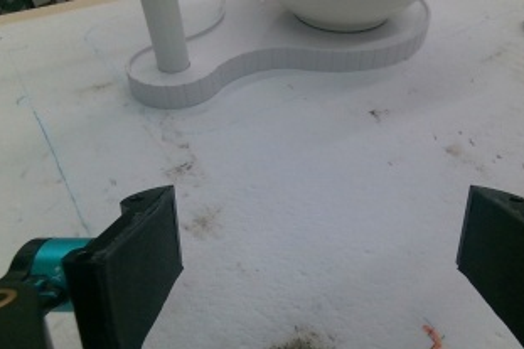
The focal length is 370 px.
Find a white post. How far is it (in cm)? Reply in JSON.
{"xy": [164, 17], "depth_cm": 20.2}
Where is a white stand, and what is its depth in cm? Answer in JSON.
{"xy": [260, 41], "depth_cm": 25.2}
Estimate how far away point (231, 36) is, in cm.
25.8
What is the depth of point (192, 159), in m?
0.194
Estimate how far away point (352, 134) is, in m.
0.211
